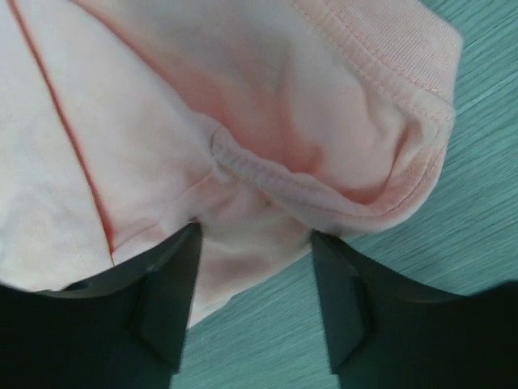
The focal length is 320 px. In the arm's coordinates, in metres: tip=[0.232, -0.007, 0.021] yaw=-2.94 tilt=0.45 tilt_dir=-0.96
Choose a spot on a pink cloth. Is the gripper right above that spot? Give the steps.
Pink cloth: at (263, 121)
Where the gripper would land: (254, 232)
Error right in the picture ~ 0.002 m
Error up in the picture ~ 0.052 m
Picture right, in the arm's axes = (cos(yaw), sin(yaw)) = (cos(-2.94), sin(-2.94)) = (-0.980, -0.200)
Picture up, in the arm's axes = (-sin(yaw), cos(yaw)) = (0.200, -0.980)
Move = error right * picture right + error up * picture up = 0.002 * (-0.980, -0.200) + 0.052 * (0.200, -0.980) = (0.008, -0.051) m
Target = tip + move = (0.232, -0.007) + (0.008, -0.051) = (0.240, -0.058) m
Distance to move = sqrt(0.008**2 + (-0.051)**2) = 0.052 m
Lined up (within 0.02 m)? 0.052 >= 0.02, so no
